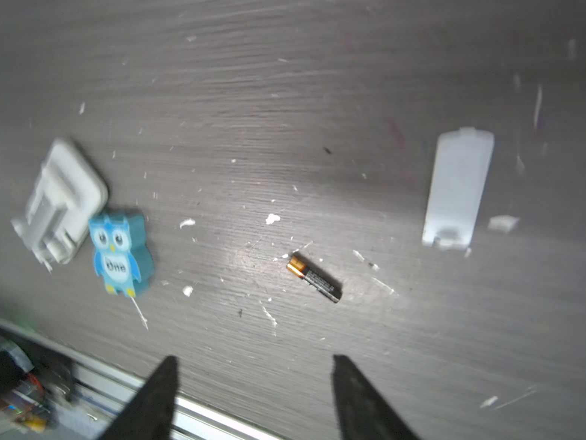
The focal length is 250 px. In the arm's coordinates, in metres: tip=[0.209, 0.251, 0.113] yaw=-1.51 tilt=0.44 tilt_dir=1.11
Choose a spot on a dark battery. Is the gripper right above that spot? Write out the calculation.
Dark battery: pixel (327, 286)
Spot straight below the gripper: (306, 266)
Error right in the image ≈ 0.016 m
Error up in the image ≈ -0.011 m
Image right, in the arm's axes = (cos(yaw), sin(yaw)) = (cos(-1.51), sin(-1.51)) = (0.061, -0.998)
Image up, in the arm's axes = (-sin(yaw), cos(yaw)) = (0.998, 0.061)
Move = error right · image right + error up · image up = 0.016 · (0.061, -0.998) + (-0.011) · (0.998, 0.061) = (-0.010, -0.017) m
Goal = tip + move = (0.209, 0.251) + (-0.010, -0.017) = (0.199, 0.234) m
Length of the move = √((-0.010)² + (-0.017)²) = 0.01972 m
Lined up (within 0.02 m)? 0.01972 < 0.02, so yes
